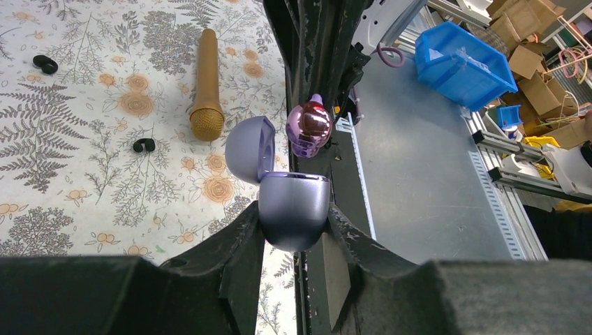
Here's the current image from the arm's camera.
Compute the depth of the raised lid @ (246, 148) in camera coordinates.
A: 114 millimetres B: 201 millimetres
A
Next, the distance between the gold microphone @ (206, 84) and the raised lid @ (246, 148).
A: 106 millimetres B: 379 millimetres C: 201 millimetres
B
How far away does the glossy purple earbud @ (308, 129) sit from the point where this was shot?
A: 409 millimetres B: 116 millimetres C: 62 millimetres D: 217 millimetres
B
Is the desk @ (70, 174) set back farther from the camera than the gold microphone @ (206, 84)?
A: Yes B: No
B
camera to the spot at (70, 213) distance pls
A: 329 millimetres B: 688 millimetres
A
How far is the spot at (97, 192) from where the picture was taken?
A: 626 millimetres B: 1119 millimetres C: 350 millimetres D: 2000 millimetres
C
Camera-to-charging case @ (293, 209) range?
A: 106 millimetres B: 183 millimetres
A
